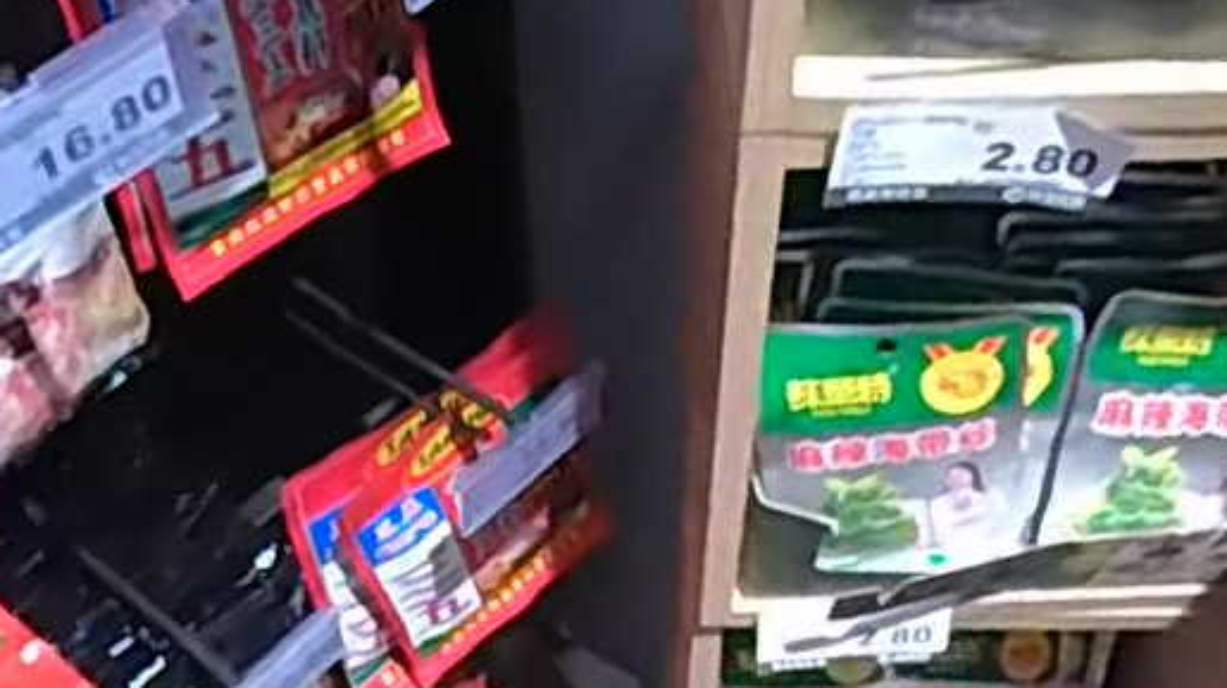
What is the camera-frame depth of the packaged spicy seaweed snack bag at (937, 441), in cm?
60.1
